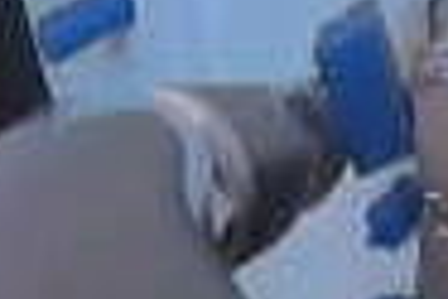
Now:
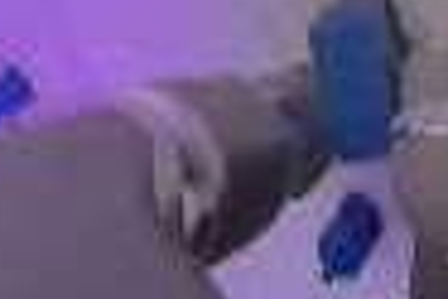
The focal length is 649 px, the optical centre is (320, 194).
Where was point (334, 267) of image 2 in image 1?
[379, 234]
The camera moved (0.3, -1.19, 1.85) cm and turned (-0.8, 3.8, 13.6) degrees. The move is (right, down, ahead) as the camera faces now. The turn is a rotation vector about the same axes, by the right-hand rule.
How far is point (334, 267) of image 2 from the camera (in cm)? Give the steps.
Same point in image 1: (379, 234)
Lens distortion: too large to triangulate
Depth ≈ 16.8 cm
